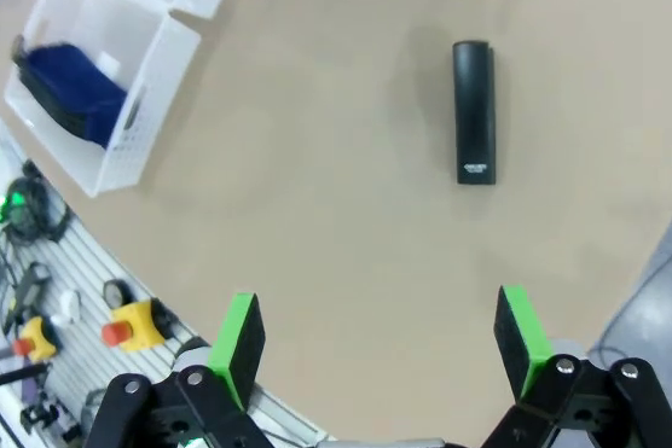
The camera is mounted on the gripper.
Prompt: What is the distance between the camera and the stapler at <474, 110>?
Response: That's 32.4 centimeters.

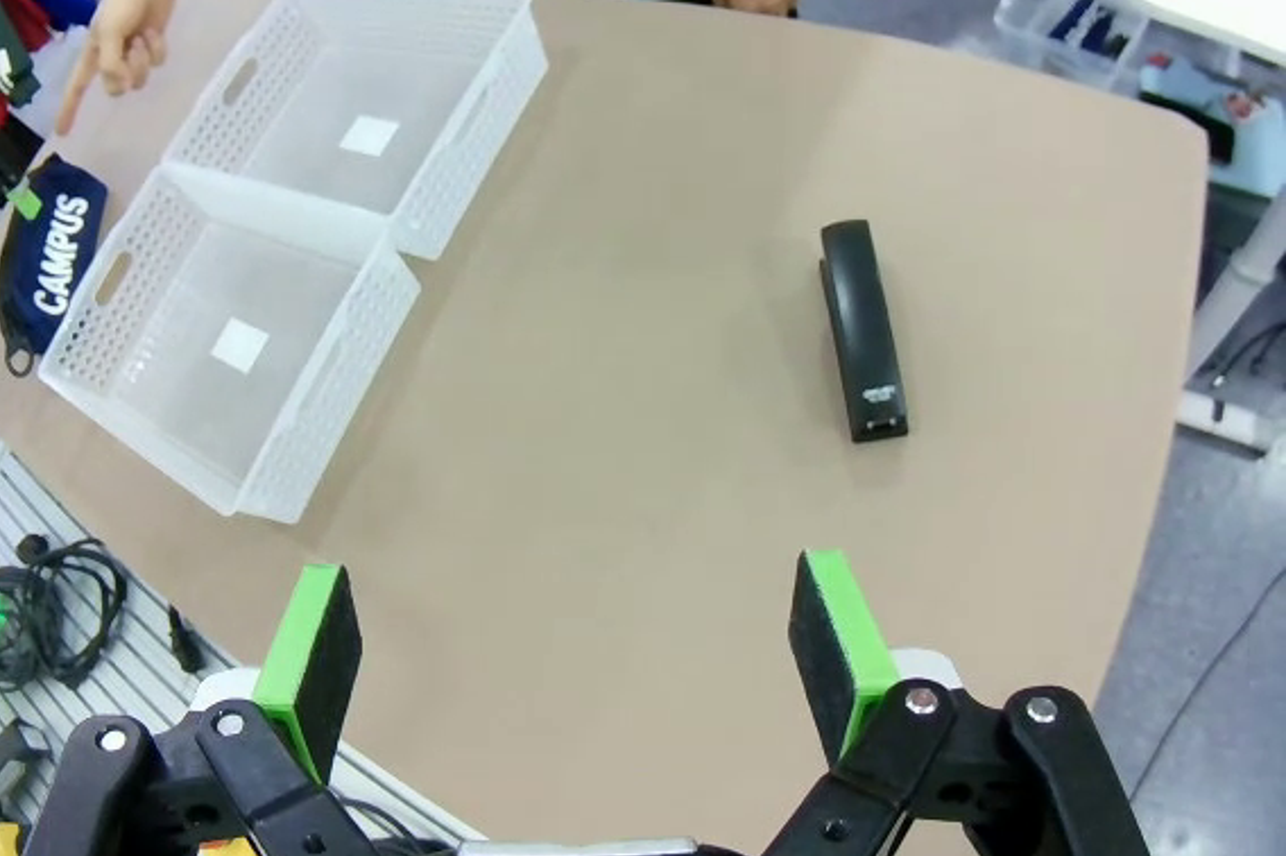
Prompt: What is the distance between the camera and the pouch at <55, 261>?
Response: That's 72.0 centimeters.

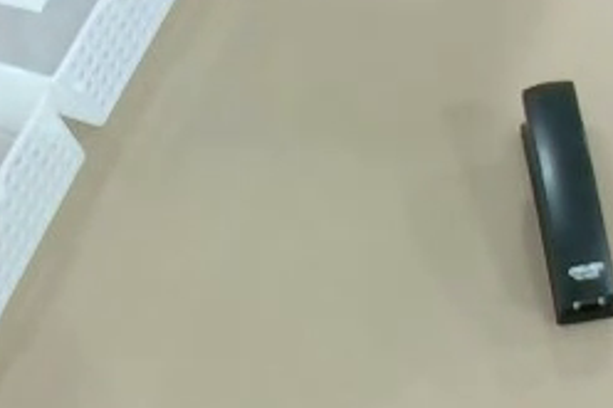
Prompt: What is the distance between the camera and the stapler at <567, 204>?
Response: That's 42.0 centimeters.

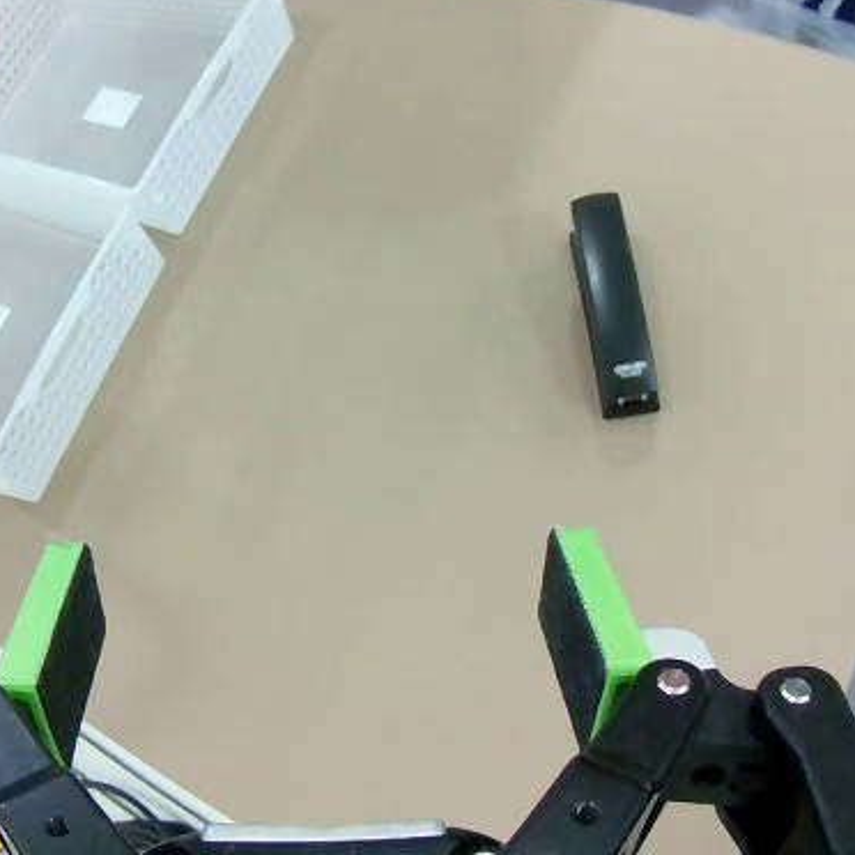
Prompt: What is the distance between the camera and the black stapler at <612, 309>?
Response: That's 42.0 centimeters.

